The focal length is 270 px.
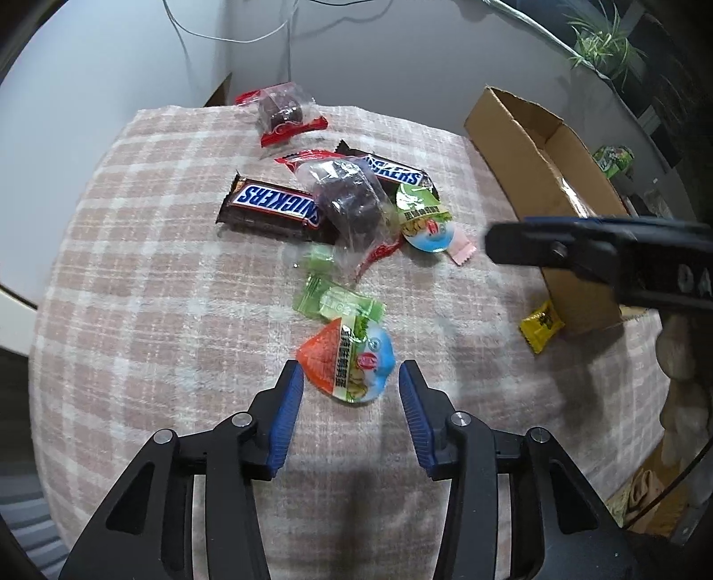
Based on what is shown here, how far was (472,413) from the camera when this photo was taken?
0.143 meters

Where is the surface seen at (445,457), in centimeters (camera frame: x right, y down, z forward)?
(2.7, 4.7, 6.7)

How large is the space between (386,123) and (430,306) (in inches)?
7.22

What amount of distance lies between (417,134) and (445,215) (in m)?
0.115

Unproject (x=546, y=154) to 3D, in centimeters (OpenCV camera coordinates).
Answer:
(27.6, -20.1, 27.6)

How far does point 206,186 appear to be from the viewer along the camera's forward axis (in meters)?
0.164

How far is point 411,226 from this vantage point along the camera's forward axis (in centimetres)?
16.2

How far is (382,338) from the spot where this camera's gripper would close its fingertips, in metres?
0.021

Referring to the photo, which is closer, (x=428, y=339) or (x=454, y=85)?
(x=428, y=339)

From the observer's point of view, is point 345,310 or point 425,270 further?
point 425,270

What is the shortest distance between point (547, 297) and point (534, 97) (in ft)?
2.174

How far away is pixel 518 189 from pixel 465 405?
189mm

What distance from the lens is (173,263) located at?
0.466 ft

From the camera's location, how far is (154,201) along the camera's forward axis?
15.3 centimetres

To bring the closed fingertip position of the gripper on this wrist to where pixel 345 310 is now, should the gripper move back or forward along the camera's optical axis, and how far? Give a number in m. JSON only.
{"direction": "forward", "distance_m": 0.019}

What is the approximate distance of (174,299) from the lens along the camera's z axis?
0.135 metres

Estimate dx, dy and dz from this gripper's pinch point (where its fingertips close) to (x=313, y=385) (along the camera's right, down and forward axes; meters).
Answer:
(-0.019, 0.010, 0.004)

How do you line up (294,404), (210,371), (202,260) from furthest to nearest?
1. (202,260)
2. (210,371)
3. (294,404)

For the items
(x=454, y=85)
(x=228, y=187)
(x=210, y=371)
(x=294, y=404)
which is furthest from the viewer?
(x=454, y=85)

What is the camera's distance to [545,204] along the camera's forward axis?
0.173 metres

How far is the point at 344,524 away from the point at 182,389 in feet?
0.365

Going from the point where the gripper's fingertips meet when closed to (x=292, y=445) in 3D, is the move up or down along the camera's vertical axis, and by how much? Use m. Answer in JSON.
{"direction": "down", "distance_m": 0.039}

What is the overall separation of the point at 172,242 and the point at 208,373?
88 millimetres

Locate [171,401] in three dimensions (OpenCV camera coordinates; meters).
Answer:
(-0.095, 0.055, 0.115)

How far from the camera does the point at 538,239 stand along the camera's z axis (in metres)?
0.087

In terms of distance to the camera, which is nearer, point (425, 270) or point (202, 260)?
point (202, 260)

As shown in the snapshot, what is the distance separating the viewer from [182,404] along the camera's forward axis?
0.116 m
